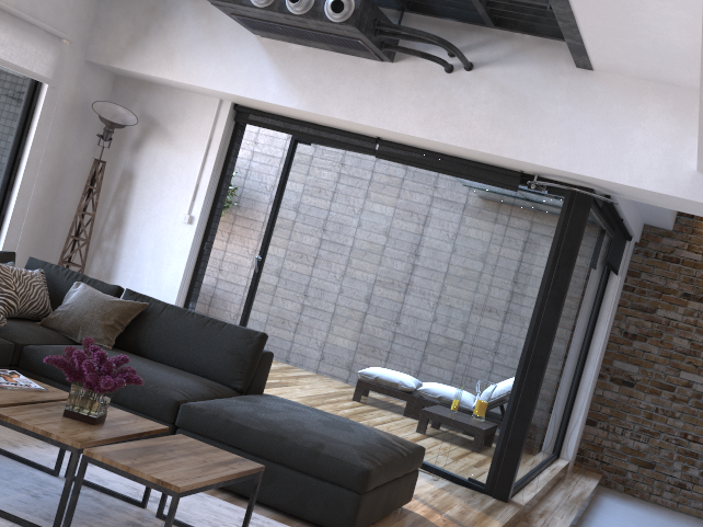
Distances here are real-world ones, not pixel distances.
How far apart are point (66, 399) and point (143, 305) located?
159 centimetres

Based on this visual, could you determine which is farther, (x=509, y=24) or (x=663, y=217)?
(x=663, y=217)

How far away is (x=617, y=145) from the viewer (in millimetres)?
5568

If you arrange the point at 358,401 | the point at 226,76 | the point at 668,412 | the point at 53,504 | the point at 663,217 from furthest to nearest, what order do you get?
the point at 668,412, the point at 663,217, the point at 358,401, the point at 226,76, the point at 53,504

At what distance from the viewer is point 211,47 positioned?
6499 millimetres

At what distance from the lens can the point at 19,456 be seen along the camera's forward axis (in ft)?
13.9

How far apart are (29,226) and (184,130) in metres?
1.26

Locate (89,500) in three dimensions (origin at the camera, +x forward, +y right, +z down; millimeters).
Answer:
(3974, -1062, 957)

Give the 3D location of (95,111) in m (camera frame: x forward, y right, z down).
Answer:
(6.72, -1.76, -1.05)

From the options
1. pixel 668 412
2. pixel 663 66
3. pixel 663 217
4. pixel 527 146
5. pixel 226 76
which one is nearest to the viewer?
pixel 663 66

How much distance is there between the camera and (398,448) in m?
4.96

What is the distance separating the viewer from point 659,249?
8.88m

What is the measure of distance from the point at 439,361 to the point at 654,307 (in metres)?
3.17

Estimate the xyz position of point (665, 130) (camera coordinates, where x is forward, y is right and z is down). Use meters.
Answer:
(5.48, 1.79, -0.75)

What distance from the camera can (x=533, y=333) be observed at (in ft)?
20.2

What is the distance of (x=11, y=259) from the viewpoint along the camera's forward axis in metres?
5.97

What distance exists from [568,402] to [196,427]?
464 centimetres

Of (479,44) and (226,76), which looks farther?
(226,76)

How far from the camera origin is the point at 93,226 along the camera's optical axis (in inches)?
282

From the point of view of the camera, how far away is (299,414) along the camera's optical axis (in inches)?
198

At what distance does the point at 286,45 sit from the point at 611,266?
10.7ft

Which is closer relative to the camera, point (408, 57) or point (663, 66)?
point (663, 66)

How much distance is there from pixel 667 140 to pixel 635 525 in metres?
3.47
